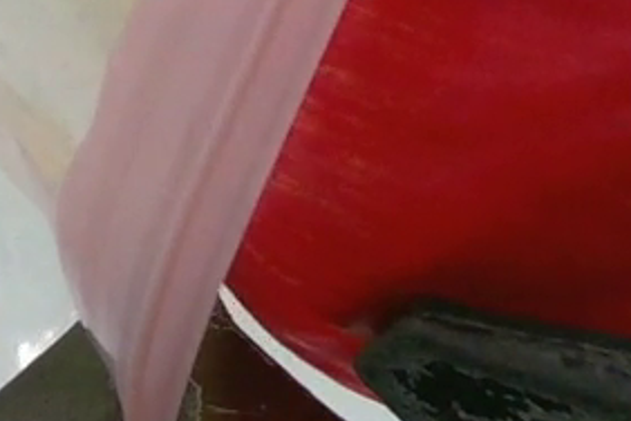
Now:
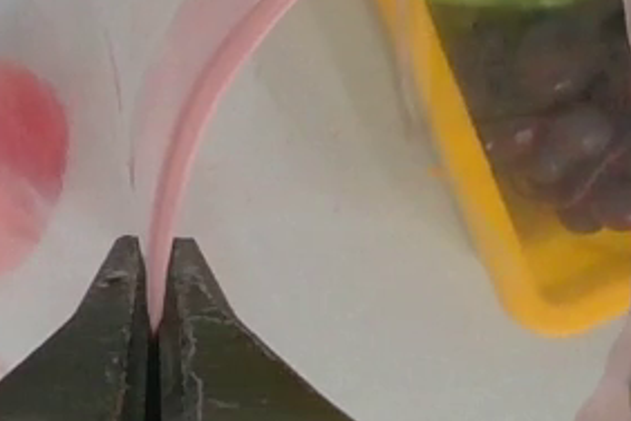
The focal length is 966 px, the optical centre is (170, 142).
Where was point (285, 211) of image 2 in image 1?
[47, 210]
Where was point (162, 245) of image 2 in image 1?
moved
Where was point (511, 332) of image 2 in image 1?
hidden
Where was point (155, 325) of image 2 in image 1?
on the gripper
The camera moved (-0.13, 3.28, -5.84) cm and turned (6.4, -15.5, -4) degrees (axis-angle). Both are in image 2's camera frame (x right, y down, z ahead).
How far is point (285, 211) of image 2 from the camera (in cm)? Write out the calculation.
Match in image 1: (47, 210)
Lens distortion: small
Without the rotation = (47, 210) rotated by (-6.4, 15.5, 4) degrees = (302, 321)
Parallax in y = 321 - 211 = 110 px
Pixels from centre = 321 - 142 = 179 px
Depth = (focal length × move down - pixels from centre × move ahead) / parallax = (966 × 3.28 - 179 × (-5.84)) / 110 = (3168.48 - (-1045.36)) / 110 = 4213.84 / 110 = 38.3 cm
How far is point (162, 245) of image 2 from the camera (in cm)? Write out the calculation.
Match in image 1: it moved, so can't triangulate
Depth ≈ 14.2 cm
